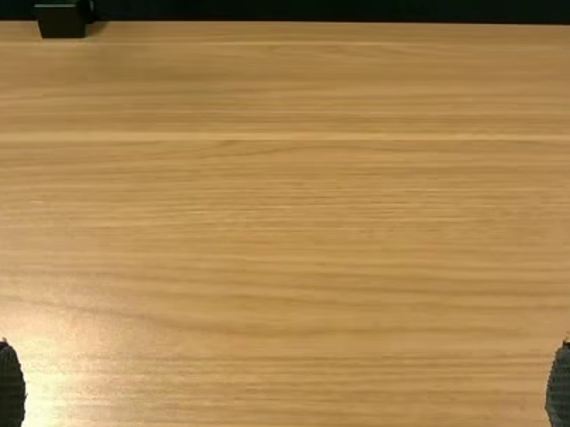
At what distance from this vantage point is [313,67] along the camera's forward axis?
1.657 feet

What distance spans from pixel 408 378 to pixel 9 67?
1.481ft

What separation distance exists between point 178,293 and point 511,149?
26.5cm

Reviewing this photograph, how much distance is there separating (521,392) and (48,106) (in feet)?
1.30

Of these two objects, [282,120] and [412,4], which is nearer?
[282,120]

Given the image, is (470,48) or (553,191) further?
(470,48)

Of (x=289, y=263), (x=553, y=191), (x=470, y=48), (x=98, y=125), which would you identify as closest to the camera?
(x=289, y=263)

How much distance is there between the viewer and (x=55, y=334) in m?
0.28

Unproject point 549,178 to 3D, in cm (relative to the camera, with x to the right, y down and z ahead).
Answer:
(18.3, -2.4, 37.8)

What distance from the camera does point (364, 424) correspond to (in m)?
0.24

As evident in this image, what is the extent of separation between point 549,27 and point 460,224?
14.56 inches

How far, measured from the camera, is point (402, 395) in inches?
10.03

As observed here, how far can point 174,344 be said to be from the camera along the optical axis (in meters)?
0.27

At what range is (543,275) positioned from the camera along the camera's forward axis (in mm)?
311

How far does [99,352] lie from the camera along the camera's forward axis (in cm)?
26.9

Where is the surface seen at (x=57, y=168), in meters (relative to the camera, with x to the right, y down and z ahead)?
(-0.159, -0.031, 0.381)

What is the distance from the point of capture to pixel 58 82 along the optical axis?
47.8cm

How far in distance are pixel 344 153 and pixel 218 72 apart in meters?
0.17

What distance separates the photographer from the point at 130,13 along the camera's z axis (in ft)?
2.56

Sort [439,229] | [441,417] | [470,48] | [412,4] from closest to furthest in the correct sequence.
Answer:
[441,417] → [439,229] → [470,48] → [412,4]

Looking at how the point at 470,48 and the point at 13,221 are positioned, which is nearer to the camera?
the point at 13,221

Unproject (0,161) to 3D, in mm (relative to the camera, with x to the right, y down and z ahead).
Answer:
(-204, -37, 388)

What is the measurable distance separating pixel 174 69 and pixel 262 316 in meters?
0.30
